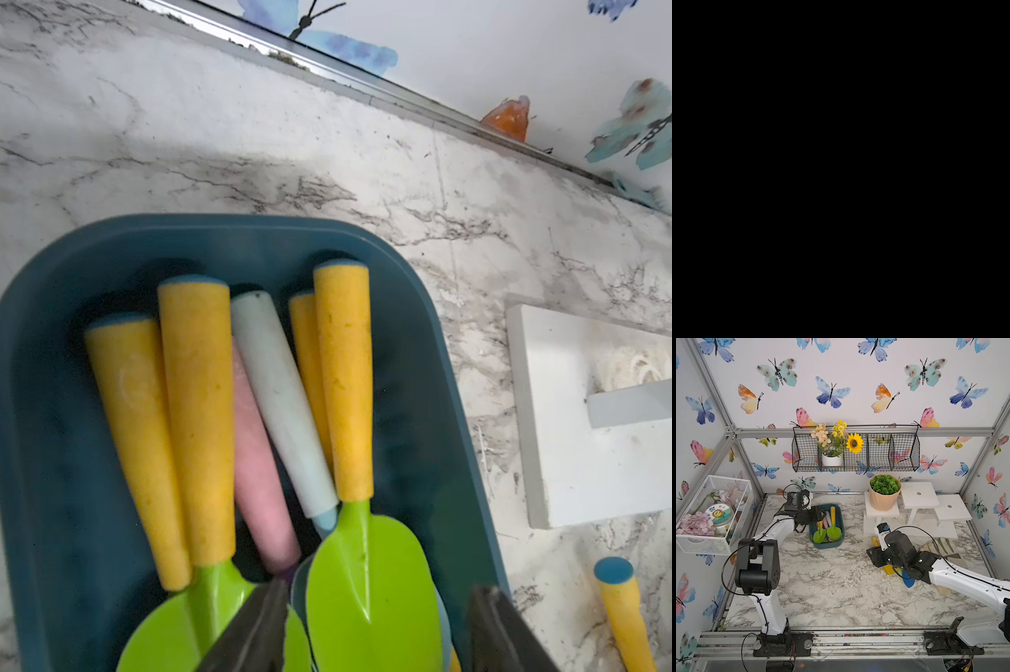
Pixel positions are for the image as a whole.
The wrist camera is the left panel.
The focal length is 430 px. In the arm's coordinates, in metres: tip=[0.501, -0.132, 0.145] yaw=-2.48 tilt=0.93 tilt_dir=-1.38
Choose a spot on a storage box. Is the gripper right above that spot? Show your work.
Storage box: at (23, 382)
Spot straight below the gripper: (235, 562)
Error right in the picture ≈ -0.081 m
Error up in the picture ≈ 0.053 m
Picture right, in the arm's axes = (cos(yaw), sin(yaw)) = (cos(-2.48), sin(-2.48)) = (-0.789, -0.614)
Picture up, in the arm's axes = (-sin(yaw), cos(yaw)) = (0.614, -0.789)
Move = error right × picture right + error up × picture up = -0.081 × (-0.789, -0.614) + 0.053 × (0.614, -0.789) = (0.096, 0.008) m
Goal = tip + move = (0.501, -0.132) + (0.096, 0.008) = (0.597, -0.124) m
Length of the move = √(0.096² + 0.008²) = 0.096 m
Lined up (within 0.02 m)? 0.096 ≥ 0.02, so no
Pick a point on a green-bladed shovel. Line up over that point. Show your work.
Green-bladed shovel: at (371, 629)
Spot straight below the gripper: (235, 562)
Error right in the picture ≈ 0.058 m
Error up in the picture ≈ -0.027 m
Picture right, in the arm's axes = (cos(yaw), sin(yaw)) = (cos(-2.48), sin(-2.48)) = (-0.789, -0.614)
Picture up, in the arm's axes = (-sin(yaw), cos(yaw)) = (0.614, -0.789)
Move = error right × picture right + error up × picture up = 0.058 × (-0.789, -0.614) + (-0.027) × (0.614, -0.789) = (-0.062, -0.014) m
Goal = tip + move = (0.501, -0.132) + (-0.062, -0.014) = (0.439, -0.146) m
Length of the move = √((-0.062)² + (-0.014)²) = 0.064 m
Lined up before the move (within 0.02 m)? 0.064 ≥ 0.02, so no
